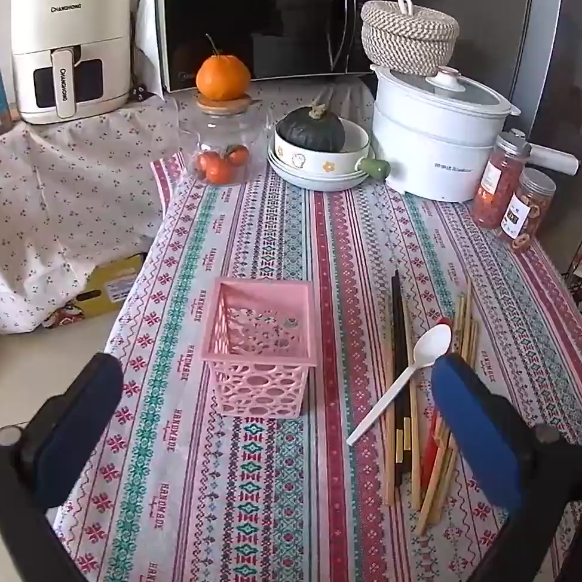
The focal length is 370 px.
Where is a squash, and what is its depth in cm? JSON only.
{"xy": [313, 129], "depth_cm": 51.4}
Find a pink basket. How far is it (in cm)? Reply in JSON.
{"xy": [260, 342], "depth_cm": 32.6}
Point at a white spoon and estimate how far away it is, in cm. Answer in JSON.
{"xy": [432, 345], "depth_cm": 33.9}
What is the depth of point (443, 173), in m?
0.503
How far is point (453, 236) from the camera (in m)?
0.492
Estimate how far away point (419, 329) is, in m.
0.370
